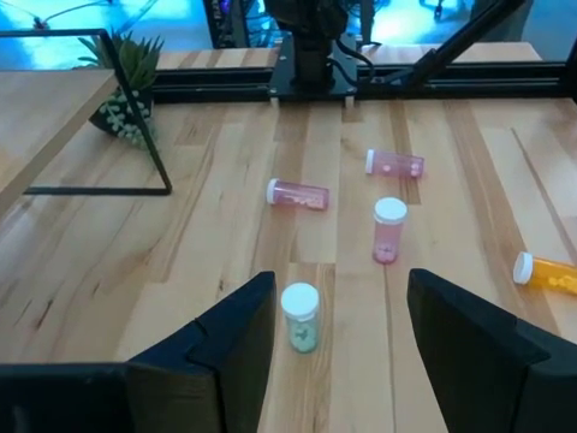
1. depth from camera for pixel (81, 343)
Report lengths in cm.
~33 centimetres
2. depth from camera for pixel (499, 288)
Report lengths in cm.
~33 centimetres
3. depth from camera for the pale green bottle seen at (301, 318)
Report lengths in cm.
~26 centimetres
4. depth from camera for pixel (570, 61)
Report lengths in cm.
~50 centimetres
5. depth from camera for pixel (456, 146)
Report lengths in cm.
~47 centimetres
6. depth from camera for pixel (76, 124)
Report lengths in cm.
~30 centimetres
